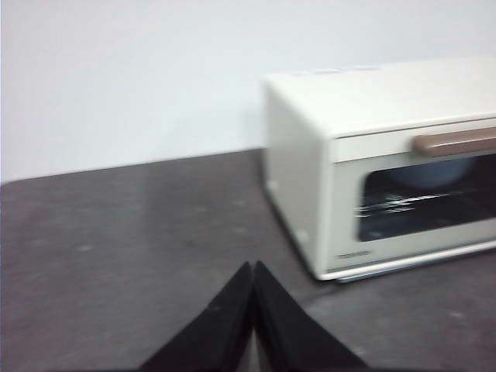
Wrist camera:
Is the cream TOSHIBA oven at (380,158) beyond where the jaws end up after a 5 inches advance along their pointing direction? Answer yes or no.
yes
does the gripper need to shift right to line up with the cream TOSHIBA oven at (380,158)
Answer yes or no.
yes
